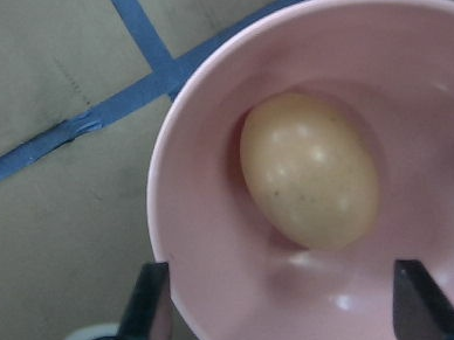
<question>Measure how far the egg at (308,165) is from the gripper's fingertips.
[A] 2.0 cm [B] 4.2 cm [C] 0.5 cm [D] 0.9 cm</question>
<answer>[B] 4.2 cm</answer>
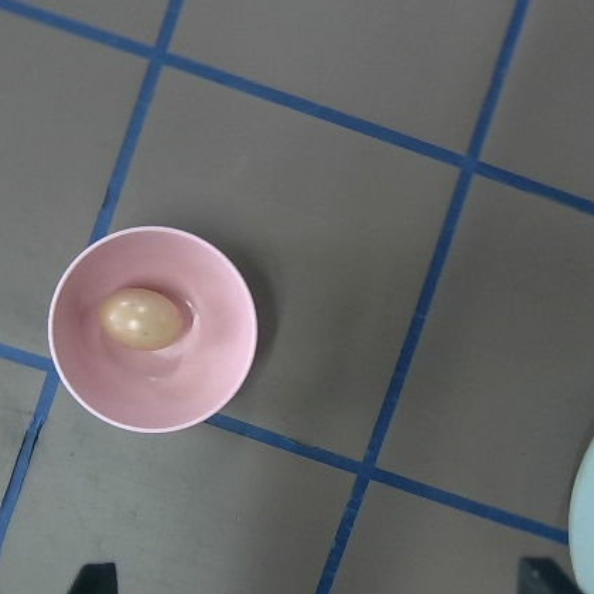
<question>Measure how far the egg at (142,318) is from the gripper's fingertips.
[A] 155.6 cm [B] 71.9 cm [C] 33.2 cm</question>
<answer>[C] 33.2 cm</answer>
